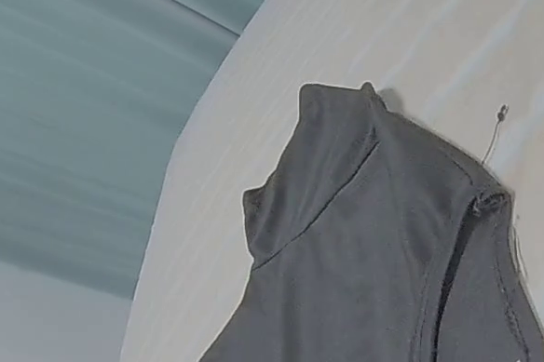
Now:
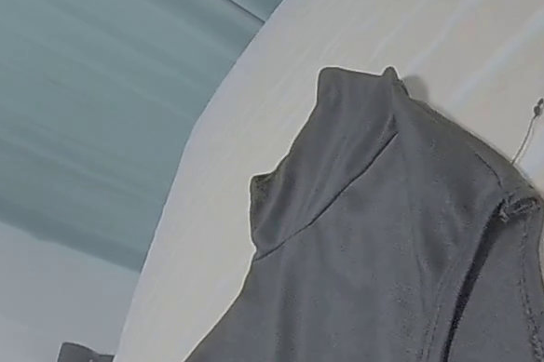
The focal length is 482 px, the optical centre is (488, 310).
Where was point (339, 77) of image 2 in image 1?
[320, 93]
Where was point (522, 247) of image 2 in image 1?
[494, 236]
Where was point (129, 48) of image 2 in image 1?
[105, 73]
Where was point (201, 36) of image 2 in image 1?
[177, 53]
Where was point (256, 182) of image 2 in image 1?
[248, 197]
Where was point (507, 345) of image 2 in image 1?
[487, 320]
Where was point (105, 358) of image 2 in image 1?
out of view
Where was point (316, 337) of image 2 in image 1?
[318, 333]
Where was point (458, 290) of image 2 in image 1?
[442, 278]
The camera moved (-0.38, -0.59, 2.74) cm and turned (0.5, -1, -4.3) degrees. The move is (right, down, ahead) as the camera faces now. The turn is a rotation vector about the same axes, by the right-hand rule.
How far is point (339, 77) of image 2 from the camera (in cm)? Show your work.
Same point in image 1: (320, 93)
Lens distortion: too large to triangulate
Depth ≈ 34.2 cm
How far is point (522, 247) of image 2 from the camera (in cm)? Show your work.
Same point in image 1: (494, 236)
Lens distortion: small
With the camera's turn undone = (494, 236) rotated by (-0.5, 1, 4.3) degrees = (508, 241)
Parallax in x = 508 − 522 = -14 px
Pixels from centre = 508 − 488 = 20 px
Depth = (focal length × move right − pixels from centre × move ahead) ÷ parallax = (482 × (-0.38) − 20 × 2.74) ÷ (-14) = (-183.16 − 54.8) ÷ (-14) = -237.96 ÷ (-14) = 17.0 cm
